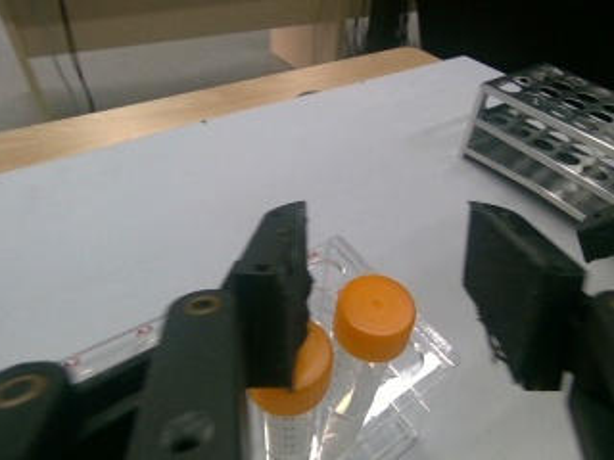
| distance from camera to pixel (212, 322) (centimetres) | 6.8 |
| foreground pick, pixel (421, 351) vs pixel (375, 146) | pixel (421, 351) |
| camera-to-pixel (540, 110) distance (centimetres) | 30.2 |
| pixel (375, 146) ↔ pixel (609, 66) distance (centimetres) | 90.3 |
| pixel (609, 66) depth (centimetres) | 92.4 |
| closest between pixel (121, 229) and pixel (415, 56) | pixel (121, 229) |
